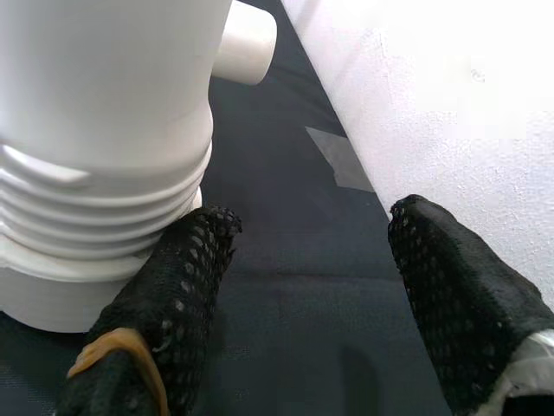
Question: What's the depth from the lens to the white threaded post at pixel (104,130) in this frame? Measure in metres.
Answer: Estimated at 0.058 m.

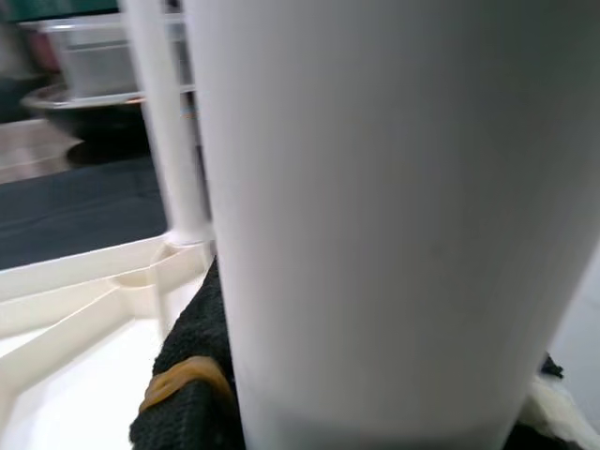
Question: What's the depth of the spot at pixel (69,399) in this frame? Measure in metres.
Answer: Estimated at 0.228 m.

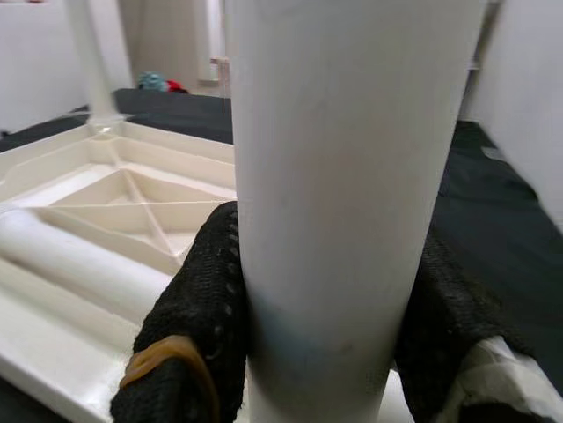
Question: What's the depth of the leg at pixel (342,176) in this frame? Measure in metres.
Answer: Estimated at 0.050 m.

